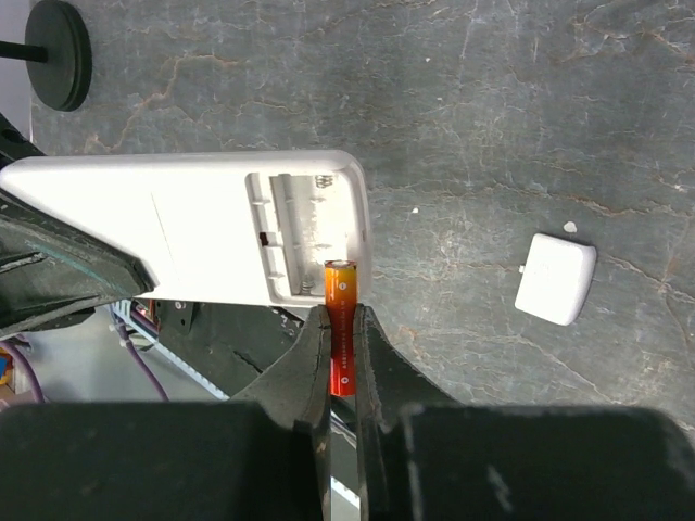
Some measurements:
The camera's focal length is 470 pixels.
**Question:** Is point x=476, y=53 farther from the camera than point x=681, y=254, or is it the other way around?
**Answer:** point x=476, y=53

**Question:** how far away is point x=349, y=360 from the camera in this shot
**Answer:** 137 millimeters

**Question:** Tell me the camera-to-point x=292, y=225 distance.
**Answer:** 154 millimeters

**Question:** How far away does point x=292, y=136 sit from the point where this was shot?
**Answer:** 367 millimeters

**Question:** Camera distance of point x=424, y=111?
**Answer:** 305 millimeters

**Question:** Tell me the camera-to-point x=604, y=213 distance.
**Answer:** 258 millimeters

